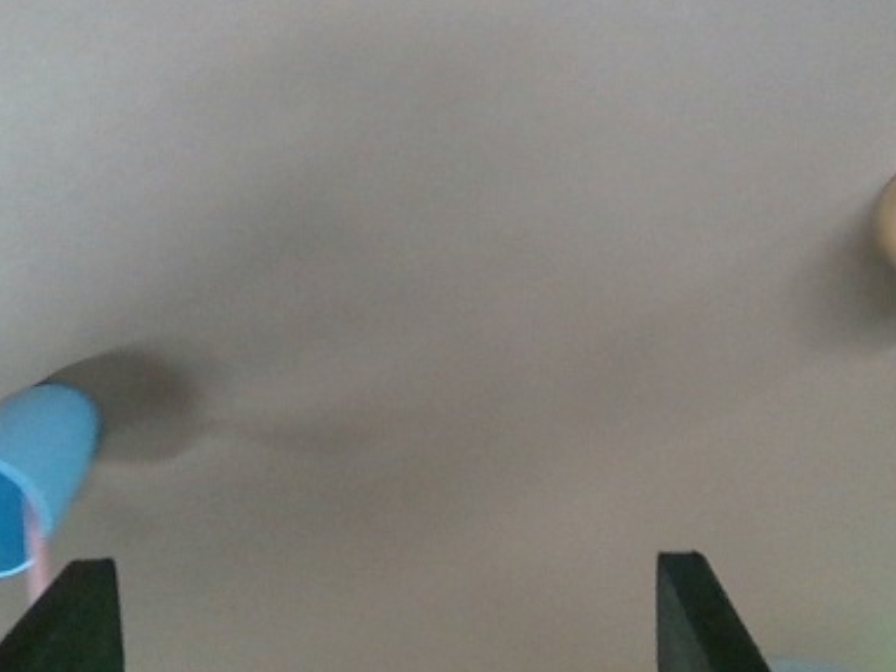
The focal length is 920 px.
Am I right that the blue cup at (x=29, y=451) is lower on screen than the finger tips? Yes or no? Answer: No.
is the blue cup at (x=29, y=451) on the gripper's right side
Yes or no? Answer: No.
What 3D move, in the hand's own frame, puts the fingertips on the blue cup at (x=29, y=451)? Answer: 0.217 m to the left, 0.098 m down, 0.325 m forward.
